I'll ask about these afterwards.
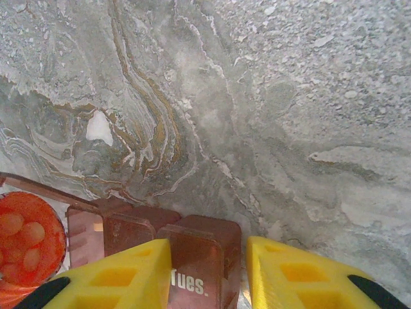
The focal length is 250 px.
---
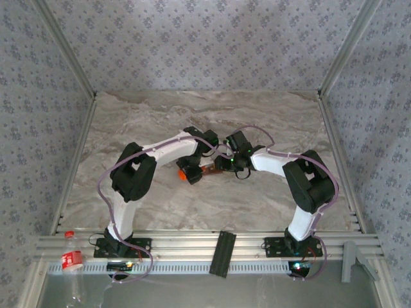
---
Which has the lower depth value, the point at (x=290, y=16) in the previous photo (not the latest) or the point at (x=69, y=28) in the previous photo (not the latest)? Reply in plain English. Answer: That's the point at (x=290, y=16) in the previous photo (not the latest).
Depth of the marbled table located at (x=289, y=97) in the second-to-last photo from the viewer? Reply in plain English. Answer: Maybe 9.2 centimetres.
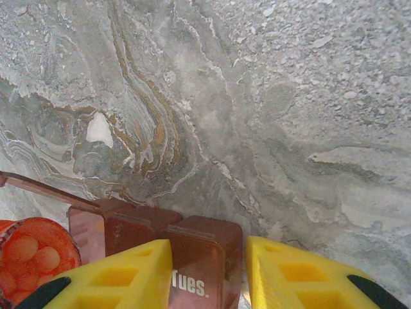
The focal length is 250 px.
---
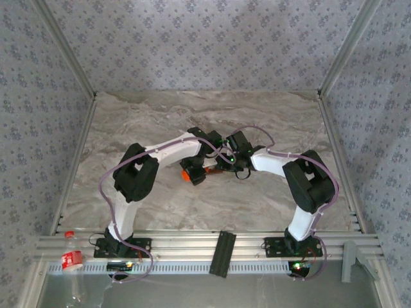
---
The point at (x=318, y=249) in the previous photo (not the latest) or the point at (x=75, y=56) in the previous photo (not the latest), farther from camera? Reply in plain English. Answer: The point at (x=75, y=56) in the previous photo (not the latest) is deeper.
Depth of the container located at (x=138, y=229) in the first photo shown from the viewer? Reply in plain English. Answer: The container located at (x=138, y=229) in the first photo shown sits about 10.3 centimetres away.
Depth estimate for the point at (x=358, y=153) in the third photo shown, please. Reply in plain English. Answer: I'd estimate 8.3 centimetres.
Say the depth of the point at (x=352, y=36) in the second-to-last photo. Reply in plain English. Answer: It's about 8.1 centimetres away.
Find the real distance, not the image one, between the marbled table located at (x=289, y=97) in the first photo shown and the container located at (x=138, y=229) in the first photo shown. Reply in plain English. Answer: 7.9 centimetres
